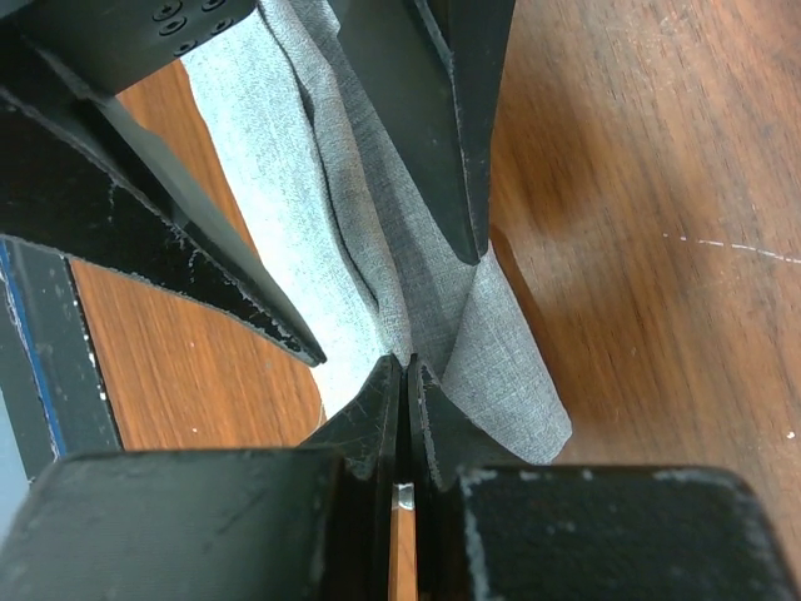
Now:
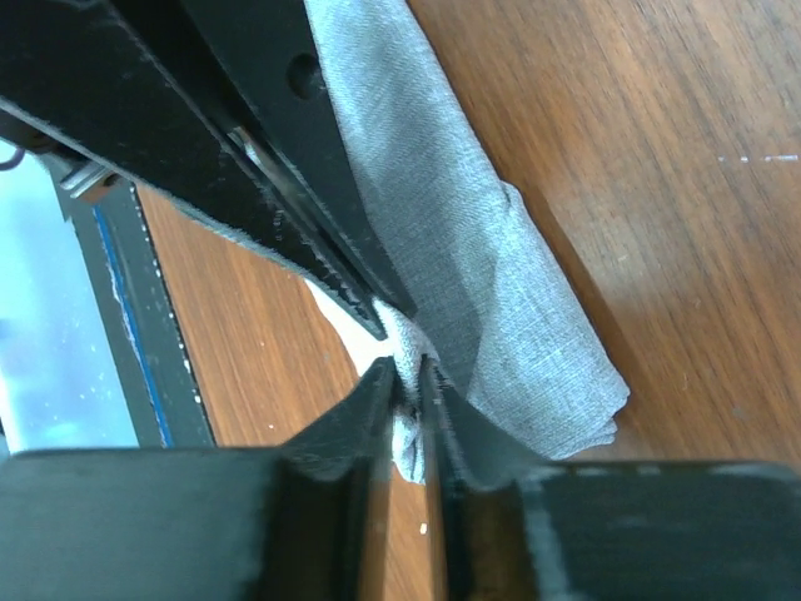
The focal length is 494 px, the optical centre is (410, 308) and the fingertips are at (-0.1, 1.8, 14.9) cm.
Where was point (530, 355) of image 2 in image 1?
[498, 390]
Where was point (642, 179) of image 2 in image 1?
[600, 241]
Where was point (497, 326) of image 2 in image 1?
[467, 362]
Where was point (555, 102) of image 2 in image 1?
[529, 159]
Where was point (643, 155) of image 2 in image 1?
[603, 220]
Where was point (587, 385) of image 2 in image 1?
[545, 419]
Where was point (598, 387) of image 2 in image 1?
[554, 421]
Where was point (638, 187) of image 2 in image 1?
[596, 247]
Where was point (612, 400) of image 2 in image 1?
[564, 431]
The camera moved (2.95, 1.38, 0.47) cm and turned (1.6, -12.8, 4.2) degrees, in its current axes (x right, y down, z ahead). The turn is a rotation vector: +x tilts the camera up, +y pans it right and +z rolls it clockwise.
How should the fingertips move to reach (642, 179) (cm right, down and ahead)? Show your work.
Match in image 1: (600, 241)
Lens distortion: small
Without the rotation = (600, 241) rotated by (-1.6, 12.8, -4.2) degrees = (734, 228)
Disparity in x = 734 - 642 = 92 px
Pixels from centre = 734 - 410 = 324 px
Depth = (focal length · move right - pixels from centre · move ahead) / disparity = (494 · 2.95 - 324 · 0.47) / 92 = (1457.3 - 152.28) / 92 = 1305.02 / 92 = 14.2 cm
Right of the camera = (x - centre x) · depth / focal length = (642 - 410) · 14.2 / 494 = 6.7 cm
Down from the camera = (y - centre y) · depth / focal length = (179 - 308) · 14.2 / 494 = -3.7 cm
Offset = (right, down, depth) - fingertips = (6.7, -3.7, 14.2) - (-0.1, 1.8, 14.9) = (6.8, -5.5, -0.7) cm
If I closed now, would that point be between the fingertips? no
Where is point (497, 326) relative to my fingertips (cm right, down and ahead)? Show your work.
Match in image 1: (467, 362)
Lens distortion: small
Without the rotation = (467, 362) rotated by (-1.6, 12.8, -4.2) degrees = (589, 371)
Disparity in x = 589 - 497 = 92 px
Pixels from centre = 589 - 410 = 179 px
Depth = (focal length · move right - pixels from centre · move ahead) / disparity = (494 · 2.95 - 179 · 0.47) / 92 = (1457.3 - 84.13) / 92 = 1373.17 / 92 = 14.9 cm
Right of the camera = (x - centre x) · depth / focal length = (497 - 410) · 14.9 / 494 = 2.6 cm
Down from the camera = (y - centre y) · depth / focal length = (326 - 308) · 14.9 / 494 = 0.5 cm
Offset = (right, down, depth) - fingertips = (2.6, 0.5, 14.9) - (-0.1, 1.8, 14.9) = (2.7, -1.3, 0.0) cm
If I closed now, would that point be between the fingertips? maybe
